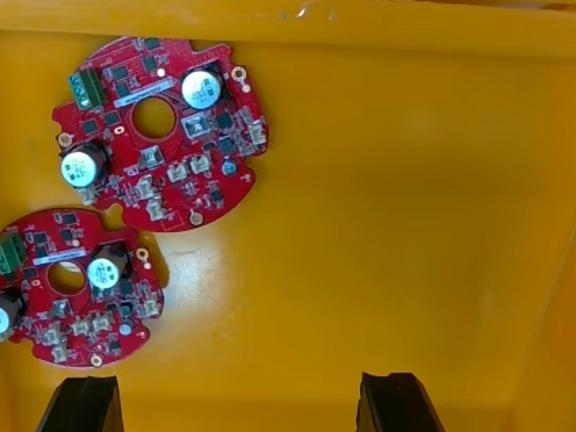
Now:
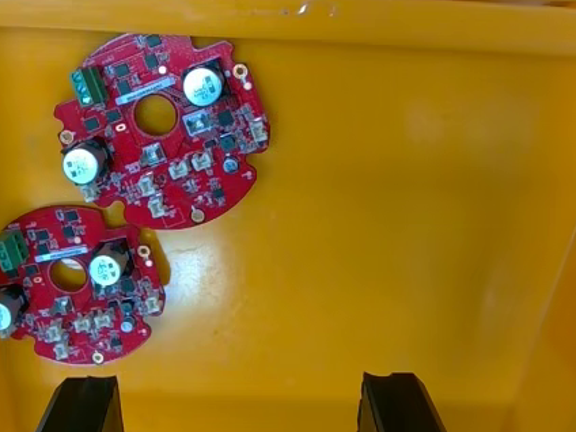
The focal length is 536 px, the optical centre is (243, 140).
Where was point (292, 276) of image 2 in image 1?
[291, 278]
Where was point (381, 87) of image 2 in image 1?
[379, 90]
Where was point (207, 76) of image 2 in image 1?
[205, 79]
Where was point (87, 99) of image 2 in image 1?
[85, 102]
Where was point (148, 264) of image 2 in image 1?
[147, 266]
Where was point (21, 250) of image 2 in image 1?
[19, 253]
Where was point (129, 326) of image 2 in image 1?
[128, 329]
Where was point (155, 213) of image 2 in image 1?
[154, 216]
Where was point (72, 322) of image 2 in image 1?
[71, 325]
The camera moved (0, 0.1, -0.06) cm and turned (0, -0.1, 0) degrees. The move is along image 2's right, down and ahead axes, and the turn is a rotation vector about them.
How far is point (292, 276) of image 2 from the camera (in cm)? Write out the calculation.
Same point in image 1: (291, 278)
Lens distortion: small
Corrected for the turn = (291, 278) rotated by (0, 0.1, 0) degrees = (292, 278)
Shift in y = 278 - 276 = 2 px, too small to triangulate
Depth ≈ 27.9 cm
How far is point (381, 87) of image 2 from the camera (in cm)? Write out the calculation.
Same point in image 1: (379, 90)
Lens distortion: small
Corrected for the turn = (379, 90) rotated by (0, 0.1, 0) degrees = (380, 90)
Shift in y = 90 - 87 = 3 px, too small to triangulate
Depth ≈ 23.8 cm
